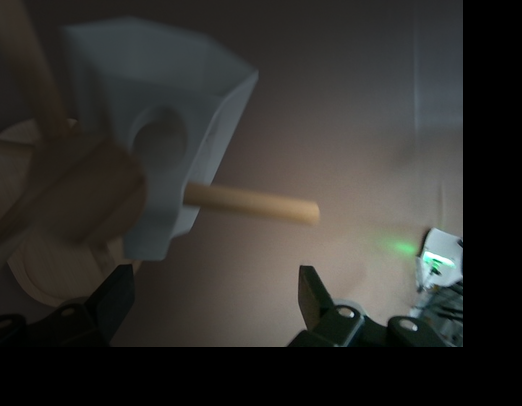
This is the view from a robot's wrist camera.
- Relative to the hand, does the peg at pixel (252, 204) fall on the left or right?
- Right
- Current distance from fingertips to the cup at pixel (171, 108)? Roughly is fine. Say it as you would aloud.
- Ten centimetres
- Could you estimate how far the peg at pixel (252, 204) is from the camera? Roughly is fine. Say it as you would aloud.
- Eleven centimetres
